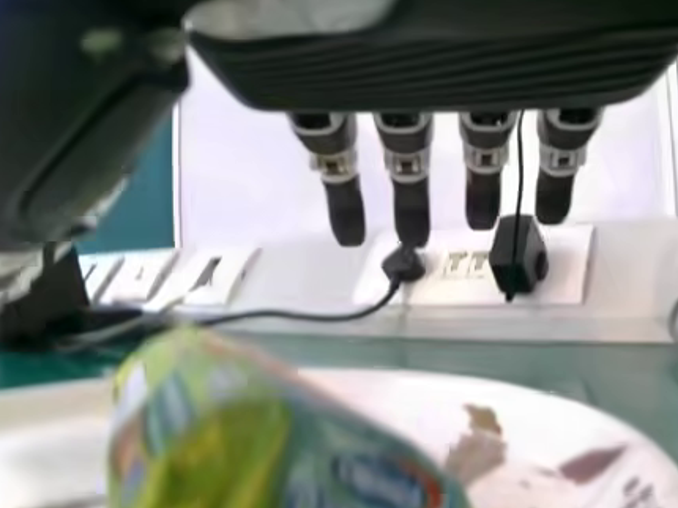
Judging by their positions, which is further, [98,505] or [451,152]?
[451,152]

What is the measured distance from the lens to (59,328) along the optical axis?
59.1 centimetres

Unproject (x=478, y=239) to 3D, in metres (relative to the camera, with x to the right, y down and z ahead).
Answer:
(0.128, -0.014, 0.537)

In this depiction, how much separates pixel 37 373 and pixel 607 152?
0.540 meters

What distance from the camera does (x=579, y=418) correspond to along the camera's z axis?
0.606ft

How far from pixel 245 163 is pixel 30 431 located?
0.561m

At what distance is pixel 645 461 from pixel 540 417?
71 millimetres

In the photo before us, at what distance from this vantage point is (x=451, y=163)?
594 mm

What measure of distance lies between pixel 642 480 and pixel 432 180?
49.9 centimetres

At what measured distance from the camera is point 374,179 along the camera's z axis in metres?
0.651

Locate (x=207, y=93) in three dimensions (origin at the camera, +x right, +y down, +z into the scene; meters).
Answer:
(-0.190, -0.224, 0.821)

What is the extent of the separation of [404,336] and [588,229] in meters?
0.190

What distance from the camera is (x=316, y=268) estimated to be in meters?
0.645

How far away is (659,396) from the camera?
0.257m

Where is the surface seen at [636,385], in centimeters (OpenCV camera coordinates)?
(15.6, 7.1, 28.4)

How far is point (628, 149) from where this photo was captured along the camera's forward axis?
0.496 meters

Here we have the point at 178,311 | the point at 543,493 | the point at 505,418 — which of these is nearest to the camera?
the point at 543,493

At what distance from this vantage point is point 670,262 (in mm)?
423

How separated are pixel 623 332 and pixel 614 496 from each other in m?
0.314

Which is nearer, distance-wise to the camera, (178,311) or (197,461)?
(197,461)

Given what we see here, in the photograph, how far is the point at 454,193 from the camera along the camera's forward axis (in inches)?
23.26

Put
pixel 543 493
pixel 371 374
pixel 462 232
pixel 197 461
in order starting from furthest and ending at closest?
pixel 462 232 > pixel 371 374 > pixel 543 493 > pixel 197 461
